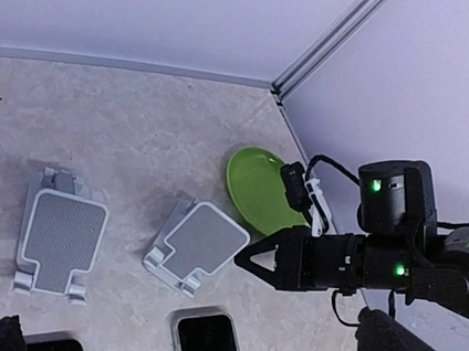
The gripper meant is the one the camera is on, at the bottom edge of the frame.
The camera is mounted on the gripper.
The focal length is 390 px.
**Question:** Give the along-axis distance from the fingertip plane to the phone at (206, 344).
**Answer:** 0.186m in the pointing direction.

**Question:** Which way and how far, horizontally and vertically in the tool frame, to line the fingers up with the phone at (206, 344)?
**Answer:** Move 0.020m right and 0.269m down.

